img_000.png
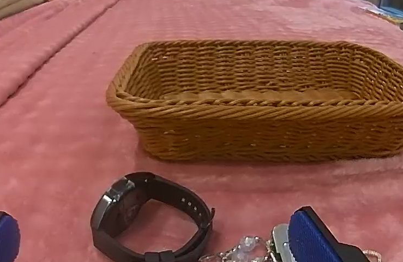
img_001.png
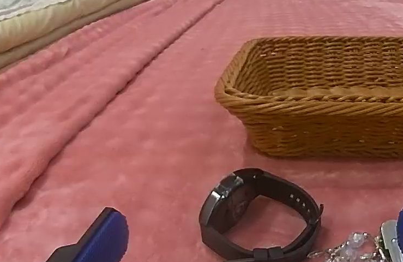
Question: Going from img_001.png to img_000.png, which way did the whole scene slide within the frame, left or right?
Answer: left

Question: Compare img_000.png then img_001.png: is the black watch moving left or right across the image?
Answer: right

